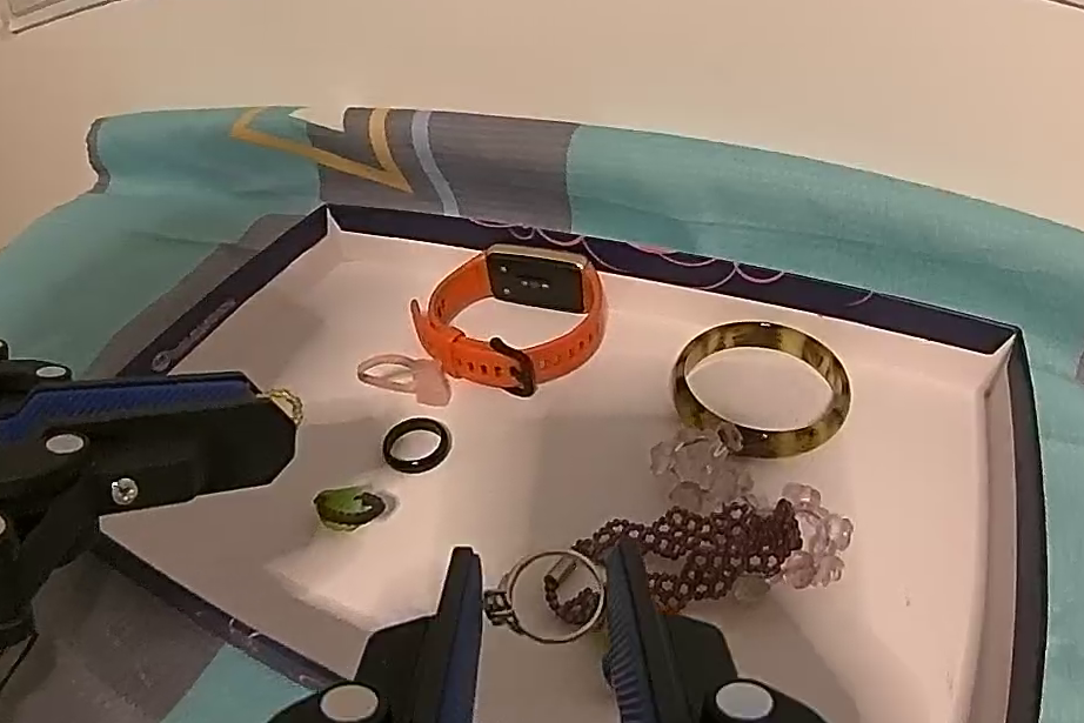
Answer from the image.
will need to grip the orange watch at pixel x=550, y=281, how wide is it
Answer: 6.8 centimeters
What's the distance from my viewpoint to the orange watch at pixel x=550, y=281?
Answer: 27.7 centimeters
